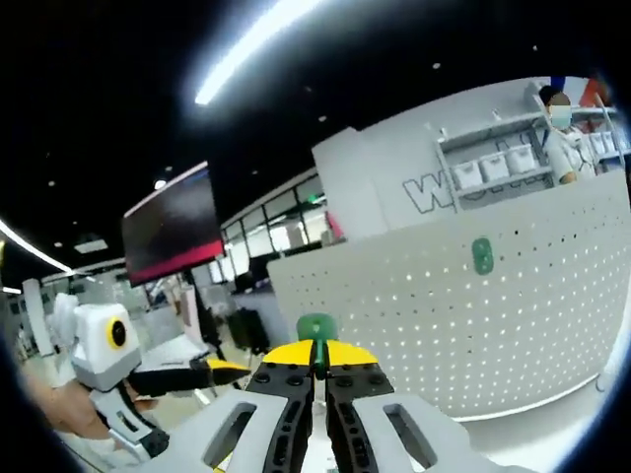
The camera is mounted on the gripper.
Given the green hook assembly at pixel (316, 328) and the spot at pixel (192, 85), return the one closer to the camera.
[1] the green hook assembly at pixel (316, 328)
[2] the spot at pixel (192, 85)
1
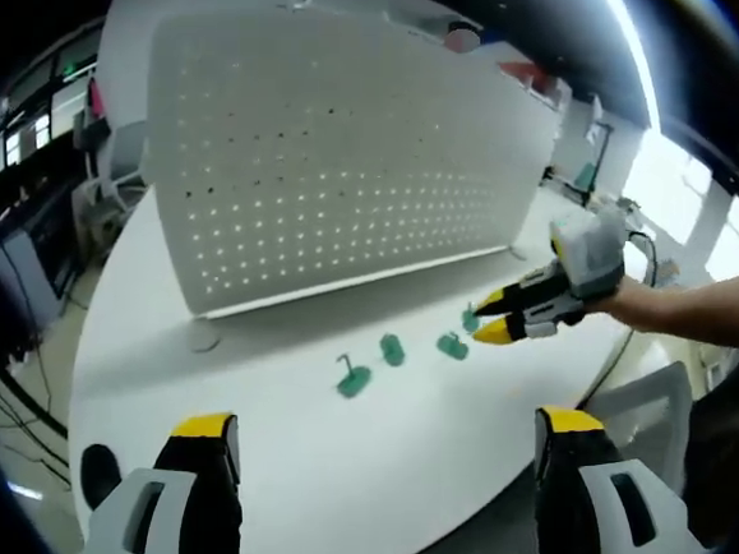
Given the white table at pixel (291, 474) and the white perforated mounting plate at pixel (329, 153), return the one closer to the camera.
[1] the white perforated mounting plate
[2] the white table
2
